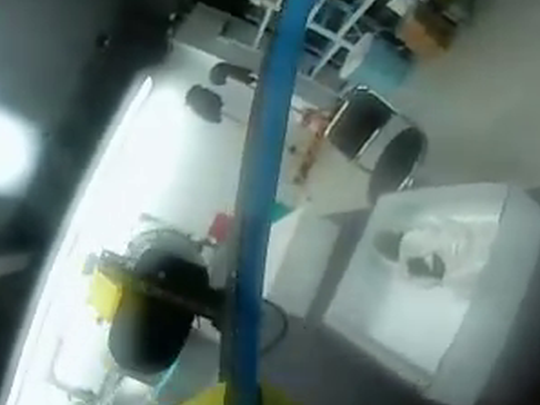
Of the two, the spot at (x=84, y=162) and the spot at (x=513, y=48), the farther is the spot at (x=84, y=162).
Of the two, the spot at (x=2, y=100) and the spot at (x=53, y=304), the farther is the spot at (x=53, y=304).
Of the two, the spot at (x=444, y=367) and the spot at (x=257, y=51), the farther is the spot at (x=257, y=51).
The spot at (x=126, y=2) lies at roughly 4.08 m from the camera.
Measured in 3D, the distance from the spot at (x=84, y=162) to the spot at (x=257, y=51) is 2.63 m.
From the spot at (x=444, y=367) to the spot at (x=2, y=100) it is 3.77 m.
